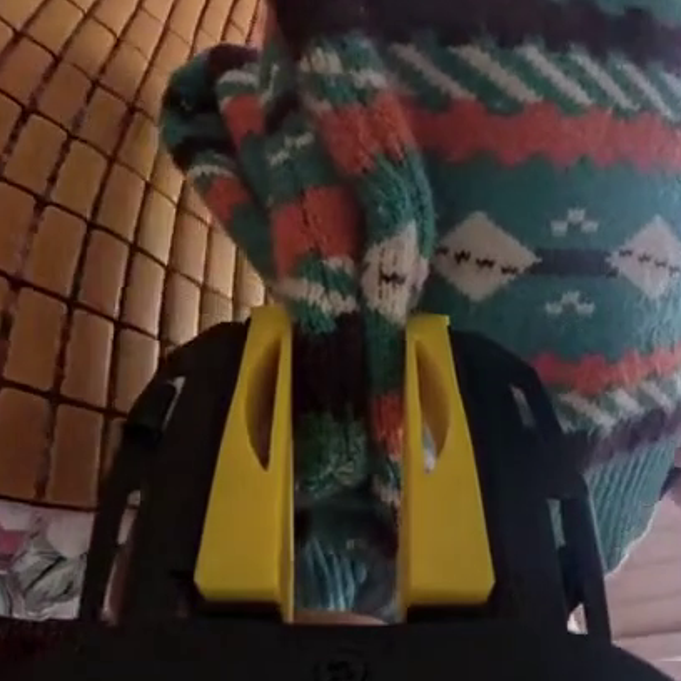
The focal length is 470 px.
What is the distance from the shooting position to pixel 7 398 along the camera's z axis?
0.145m

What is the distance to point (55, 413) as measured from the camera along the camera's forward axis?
15.9 cm

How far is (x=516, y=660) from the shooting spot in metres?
0.048

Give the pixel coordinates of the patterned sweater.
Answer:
(523, 154)

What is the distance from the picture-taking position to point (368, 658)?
0.164 ft

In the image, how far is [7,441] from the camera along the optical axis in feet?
0.467

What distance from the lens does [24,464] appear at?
0.479 feet
